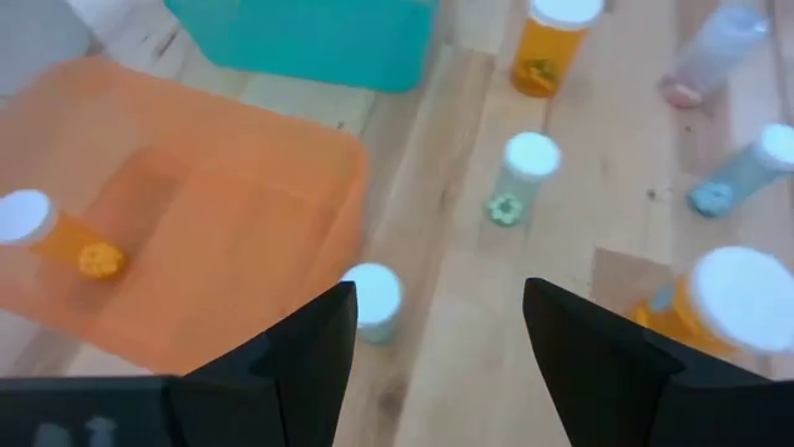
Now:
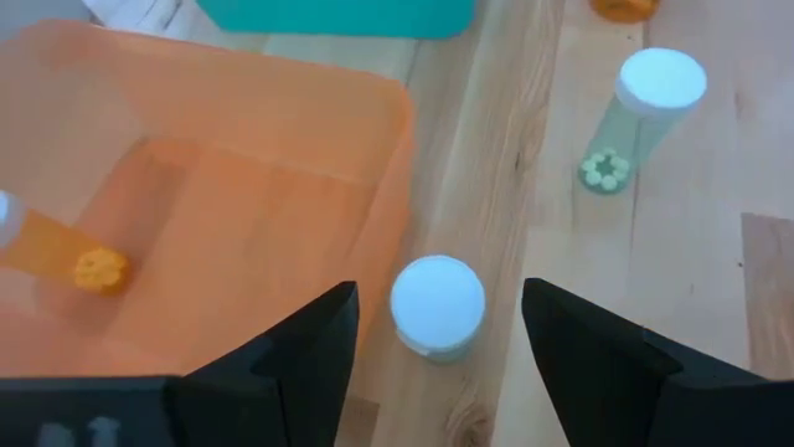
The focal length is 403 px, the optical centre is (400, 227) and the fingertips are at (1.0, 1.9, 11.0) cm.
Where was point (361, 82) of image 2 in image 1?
[330, 138]
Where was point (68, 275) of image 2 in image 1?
[74, 262]
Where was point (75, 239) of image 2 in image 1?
[86, 234]
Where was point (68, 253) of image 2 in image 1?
[80, 245]
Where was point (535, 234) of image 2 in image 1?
[451, 251]
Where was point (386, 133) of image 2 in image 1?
[345, 172]
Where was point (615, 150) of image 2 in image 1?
[513, 196]
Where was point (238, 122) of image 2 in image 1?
[227, 148]
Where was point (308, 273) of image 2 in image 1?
[278, 274]
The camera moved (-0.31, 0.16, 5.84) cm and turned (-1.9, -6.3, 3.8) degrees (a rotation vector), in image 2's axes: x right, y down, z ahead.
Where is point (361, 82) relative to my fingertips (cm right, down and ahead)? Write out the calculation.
In image 1: (330, 138)
Lens distortion: small
Without the rotation = (330, 138) rotated by (1.9, 6.3, -3.8) degrees = (368, 129)
Disparity in y = 129 − 82 = 47 px
Pixels from centre = 129 − 227 = -98 px
Depth = (focal length × move down − pixels from centre × move ahead) / disparity = (403 × 0.16 − (-98) × 5.84) / 47 = (64.48 − (-572.32)) / 47 = 636.8 / 47 = 13.5 cm
Right of the camera = (x − centre x) × depth / focal length = (361 − 400) × 13.5 / 403 = -1.3 cm
Down from the camera = (y − centre y) × depth / focal length = (82 − 227) × 13.5 / 403 = -4.9 cm
Offset = (right, down, depth) − fingertips = (-1.3, -4.9, 13.5) − (1.0, 1.9, 11.0) = (-2.3, -6.8, 2.5) cm
Between the fingers? no
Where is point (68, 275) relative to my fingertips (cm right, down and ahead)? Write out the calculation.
In image 1: (74, 262)
Lens distortion: small
Without the rotation = (74, 262) rotated by (1.9, 6.3, -3.8) degrees = (145, 265)
Disparity in x = 145 − 68 = 77 px
Pixels from centre = 145 − 400 = -255 px
Depth = (focal length × move right − pixels from centre × move ahead) / disparity = (403 × (-0.31) − (-255) × 5.84) / 77 = (-124.93 − (-1489.2)) / 77 = 1364.27 / 77 = 17.7 cm
Right of the camera ≈ -14.8 cm
Down from the camera ≈ 2.1 cm
Offset = (right, down, depth) − fingertips = (-14.8, 2.1, 17.7) − (1.0, 1.9, 11.0) = (-15.8, 0.2, 6.7) cm
Between the fingers? no
